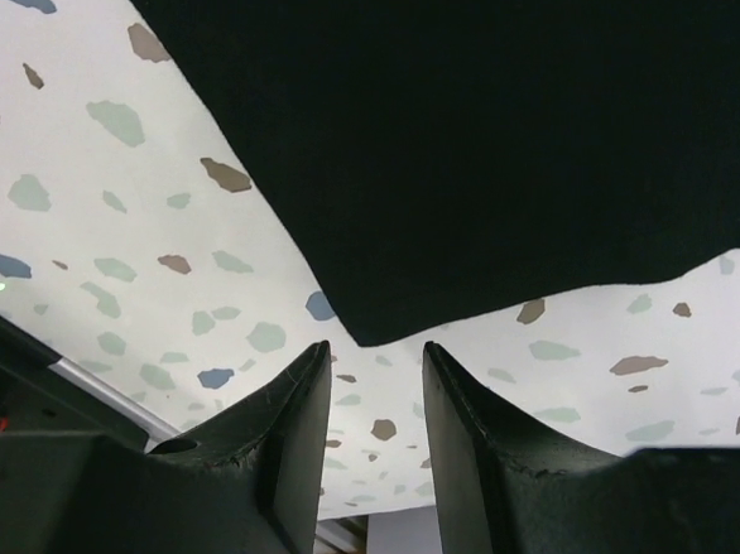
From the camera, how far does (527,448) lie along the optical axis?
0.233ft

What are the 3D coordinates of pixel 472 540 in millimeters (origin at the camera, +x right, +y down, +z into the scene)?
(14, 36, 65)

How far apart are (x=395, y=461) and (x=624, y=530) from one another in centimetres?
25.1

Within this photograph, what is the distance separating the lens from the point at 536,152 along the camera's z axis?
13.2 cm

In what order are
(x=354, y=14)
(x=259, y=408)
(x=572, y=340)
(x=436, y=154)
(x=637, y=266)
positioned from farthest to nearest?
(x=572, y=340) > (x=637, y=266) > (x=436, y=154) > (x=354, y=14) > (x=259, y=408)

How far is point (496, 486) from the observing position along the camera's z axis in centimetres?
5.2

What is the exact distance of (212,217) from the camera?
15.8cm

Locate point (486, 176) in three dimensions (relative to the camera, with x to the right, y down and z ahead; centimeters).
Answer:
(3.2, -2.8, 13.8)

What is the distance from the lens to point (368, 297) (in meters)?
0.175

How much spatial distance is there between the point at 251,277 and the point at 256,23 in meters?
0.085

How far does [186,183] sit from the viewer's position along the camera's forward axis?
0.149m

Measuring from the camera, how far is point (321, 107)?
128 mm

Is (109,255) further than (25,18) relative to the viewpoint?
Yes

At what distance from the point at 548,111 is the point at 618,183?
0.031 m

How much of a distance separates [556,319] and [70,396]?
220 mm

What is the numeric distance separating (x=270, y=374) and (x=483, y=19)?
6.35 inches

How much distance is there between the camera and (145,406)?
24.5cm

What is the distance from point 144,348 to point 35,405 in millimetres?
70

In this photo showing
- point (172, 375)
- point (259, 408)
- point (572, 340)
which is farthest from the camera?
point (172, 375)

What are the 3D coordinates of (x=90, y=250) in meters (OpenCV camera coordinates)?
(-0.096, -0.009, 0.172)

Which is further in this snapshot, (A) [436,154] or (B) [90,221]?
(B) [90,221]

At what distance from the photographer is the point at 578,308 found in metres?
0.173
